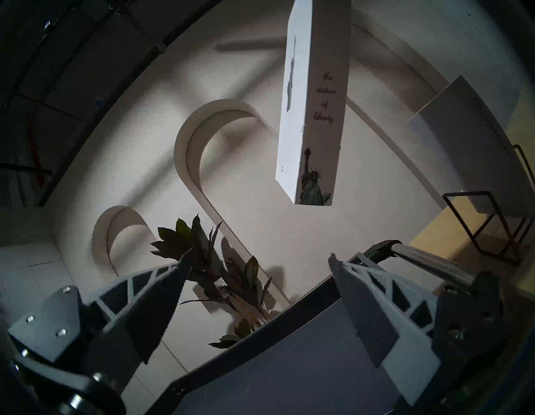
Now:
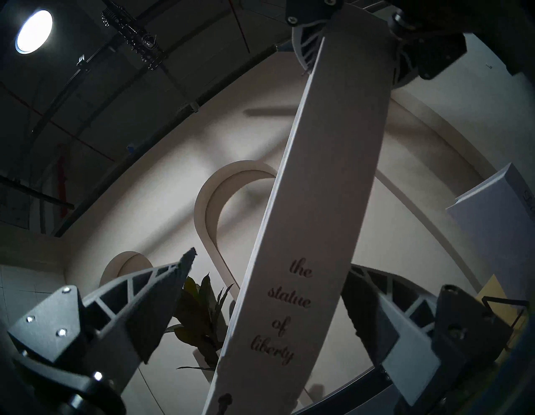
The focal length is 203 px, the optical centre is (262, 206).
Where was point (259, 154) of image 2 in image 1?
[235, 92]
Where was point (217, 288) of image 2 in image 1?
[207, 228]
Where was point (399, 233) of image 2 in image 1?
[373, 164]
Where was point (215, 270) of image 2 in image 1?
[203, 211]
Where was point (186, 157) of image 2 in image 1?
[158, 102]
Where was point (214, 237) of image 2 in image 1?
[198, 182]
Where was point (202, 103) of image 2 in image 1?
[169, 42]
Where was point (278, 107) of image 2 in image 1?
[251, 40]
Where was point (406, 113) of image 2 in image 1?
[383, 47]
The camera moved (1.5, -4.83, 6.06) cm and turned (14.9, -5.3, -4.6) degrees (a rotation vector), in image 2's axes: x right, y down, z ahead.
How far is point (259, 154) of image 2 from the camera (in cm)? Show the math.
Match in image 1: (235, 92)
Lens distortion: small
Without the rotation = (235, 92) rotated by (-14.9, 5.3, 4.6) degrees = (262, 153)
Disparity in x = 262 − 259 = 3 px, too small to triangulate
Estimated depth ≈ 165.8 cm
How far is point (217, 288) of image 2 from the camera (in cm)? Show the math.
Match in image 1: (207, 228)
Lens distortion: small
Without the rotation = (207, 228) rotated by (-14.9, 5.3, 4.6) degrees = (220, 279)
Disparity in y = 279 − 288 = -9 px, too small to triangulate
Estimated depth ≈ 141.1 cm
